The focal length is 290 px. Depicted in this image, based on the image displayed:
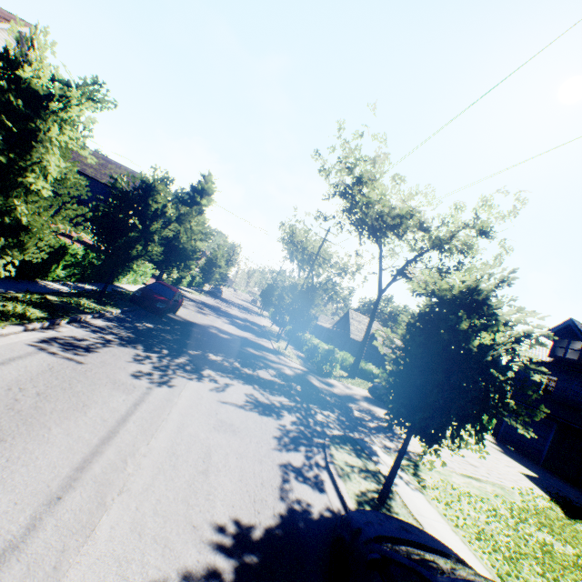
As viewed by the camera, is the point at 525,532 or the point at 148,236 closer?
the point at 525,532

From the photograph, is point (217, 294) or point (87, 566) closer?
point (87, 566)

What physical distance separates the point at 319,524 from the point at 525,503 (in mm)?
11177

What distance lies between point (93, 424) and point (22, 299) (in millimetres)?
6741

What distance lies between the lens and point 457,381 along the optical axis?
621 centimetres

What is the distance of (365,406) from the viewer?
1686 centimetres

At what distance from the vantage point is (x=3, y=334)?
7.00 metres

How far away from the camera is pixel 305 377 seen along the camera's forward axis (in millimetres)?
17625

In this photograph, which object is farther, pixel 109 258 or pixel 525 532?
pixel 109 258

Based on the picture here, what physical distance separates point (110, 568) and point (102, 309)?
36.6 ft

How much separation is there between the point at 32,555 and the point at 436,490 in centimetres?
1082

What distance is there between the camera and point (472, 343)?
229 inches

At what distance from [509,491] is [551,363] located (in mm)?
13918

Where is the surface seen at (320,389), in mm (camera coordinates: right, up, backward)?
(1669, -5573, -16438)

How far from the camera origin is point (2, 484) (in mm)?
3598

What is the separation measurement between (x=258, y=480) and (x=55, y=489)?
3493 millimetres

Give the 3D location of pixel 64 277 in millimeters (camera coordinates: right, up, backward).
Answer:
(-10514, 611, -13484)

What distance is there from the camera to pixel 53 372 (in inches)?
253

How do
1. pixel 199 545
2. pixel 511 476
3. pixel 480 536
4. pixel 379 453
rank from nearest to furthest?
1. pixel 199 545
2. pixel 480 536
3. pixel 379 453
4. pixel 511 476

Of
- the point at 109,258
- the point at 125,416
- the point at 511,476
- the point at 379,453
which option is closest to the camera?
the point at 125,416

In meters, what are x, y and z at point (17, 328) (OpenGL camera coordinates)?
(-6.97, -0.96, -7.42)

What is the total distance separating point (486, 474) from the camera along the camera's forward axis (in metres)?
12.7

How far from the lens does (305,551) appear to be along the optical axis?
186 inches
